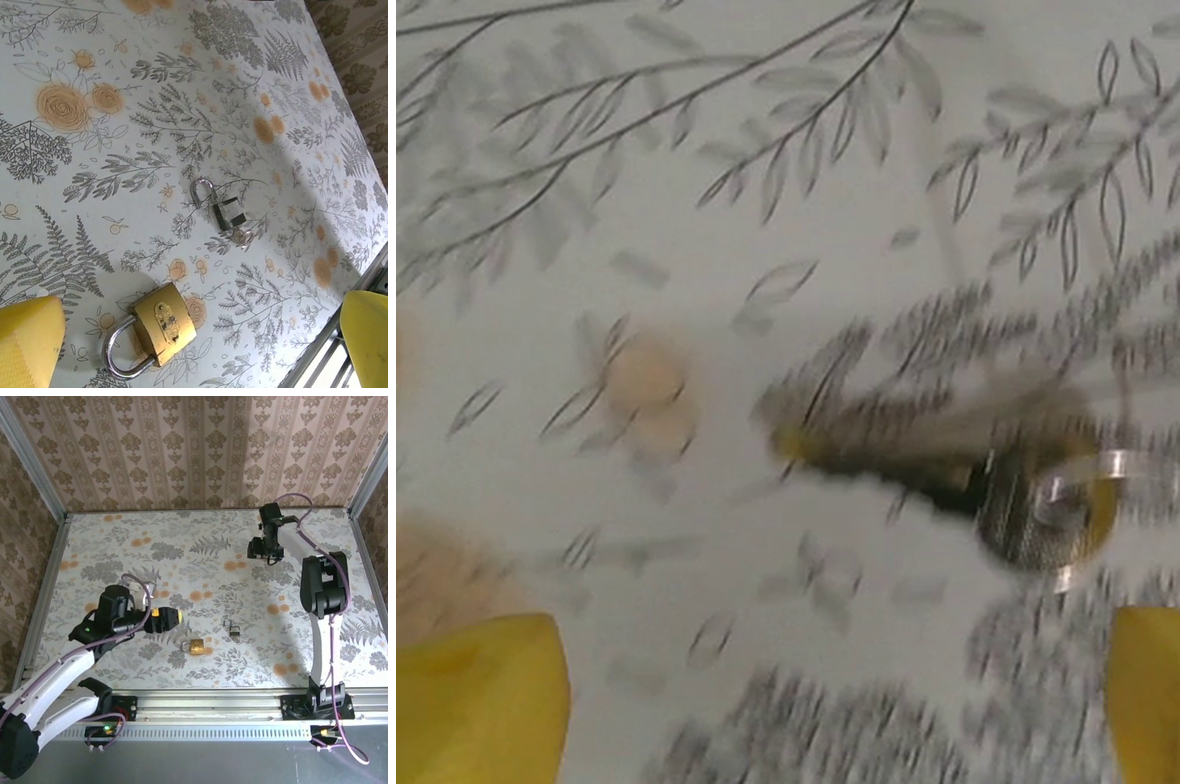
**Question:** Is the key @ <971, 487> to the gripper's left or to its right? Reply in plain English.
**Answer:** I'd say right.

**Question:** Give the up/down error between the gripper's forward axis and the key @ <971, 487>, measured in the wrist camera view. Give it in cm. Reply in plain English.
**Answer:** 0.2 cm up relative to the gripper axis.

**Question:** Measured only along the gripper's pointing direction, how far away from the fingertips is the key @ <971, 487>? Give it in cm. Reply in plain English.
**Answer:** About 2.6 cm, forward only.

